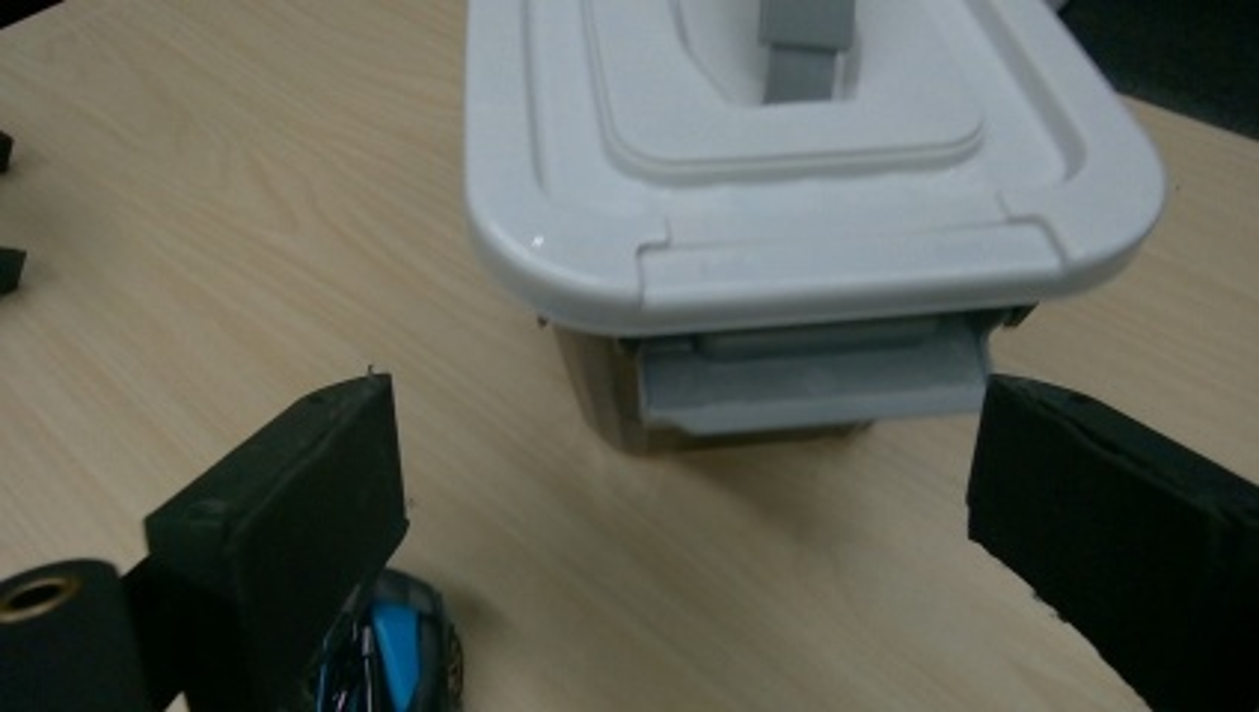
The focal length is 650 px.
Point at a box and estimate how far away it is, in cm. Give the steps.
Pixel: (800, 191)
Endpoints: (470, 226), (1153, 226)
Size in pixels = 1153 - 470 = 683 px
Actual size ≈ 15.2 cm
Distance = focal length × actual size / size in pixels = 650 × 15.2 / 683 = 14.5 cm
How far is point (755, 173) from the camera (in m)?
0.156
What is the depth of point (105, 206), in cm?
33.6
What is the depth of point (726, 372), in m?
0.154
